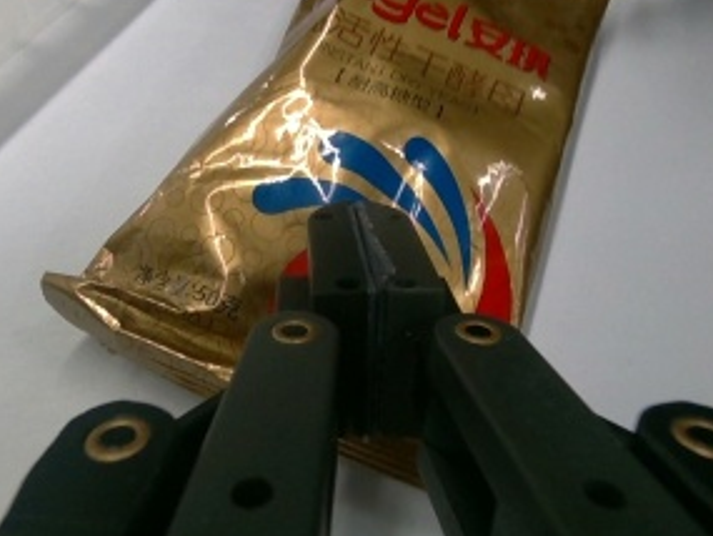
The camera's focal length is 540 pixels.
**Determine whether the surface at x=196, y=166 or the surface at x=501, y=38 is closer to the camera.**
surface at x=196, y=166

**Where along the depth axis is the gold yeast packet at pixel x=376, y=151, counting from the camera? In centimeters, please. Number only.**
11.0

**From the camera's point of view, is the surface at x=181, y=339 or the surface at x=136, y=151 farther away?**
surface at x=136, y=151

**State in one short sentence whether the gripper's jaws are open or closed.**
The gripper's jaws are closed.

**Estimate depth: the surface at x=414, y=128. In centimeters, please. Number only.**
11.8

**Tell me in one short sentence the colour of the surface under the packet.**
The surface is white.

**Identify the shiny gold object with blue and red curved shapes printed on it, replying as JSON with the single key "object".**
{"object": "packet of instant dry yeast"}

